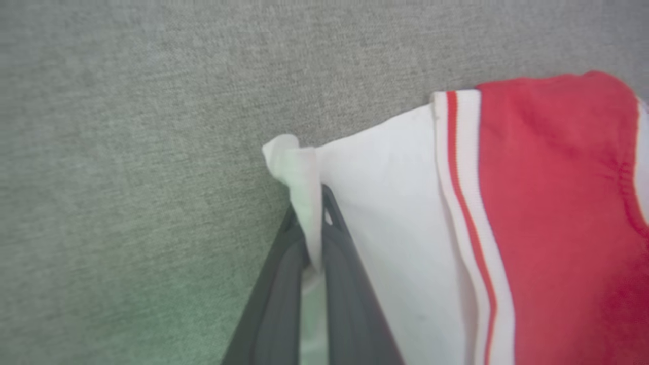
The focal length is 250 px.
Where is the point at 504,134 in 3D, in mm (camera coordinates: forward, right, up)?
(105, 79, 18)

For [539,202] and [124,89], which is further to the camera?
[539,202]

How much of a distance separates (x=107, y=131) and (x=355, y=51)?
97mm

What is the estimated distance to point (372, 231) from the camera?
0.325ft

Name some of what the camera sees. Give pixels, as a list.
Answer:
- white sleeve (299,173)

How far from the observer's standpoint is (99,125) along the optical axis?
0.085 metres

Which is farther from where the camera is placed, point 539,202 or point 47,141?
point 539,202

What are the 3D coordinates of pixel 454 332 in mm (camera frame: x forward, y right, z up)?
(103, 56, -68)

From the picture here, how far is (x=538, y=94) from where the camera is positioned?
107 millimetres

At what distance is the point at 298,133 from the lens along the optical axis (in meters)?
0.096

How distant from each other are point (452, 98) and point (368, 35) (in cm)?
4.4

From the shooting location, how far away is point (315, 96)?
0.097 metres

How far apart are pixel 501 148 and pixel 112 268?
0.160 metres

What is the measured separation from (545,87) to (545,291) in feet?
0.308

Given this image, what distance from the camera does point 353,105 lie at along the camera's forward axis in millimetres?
99

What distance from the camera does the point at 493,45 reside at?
0.361 ft

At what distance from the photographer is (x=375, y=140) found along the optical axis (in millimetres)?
100
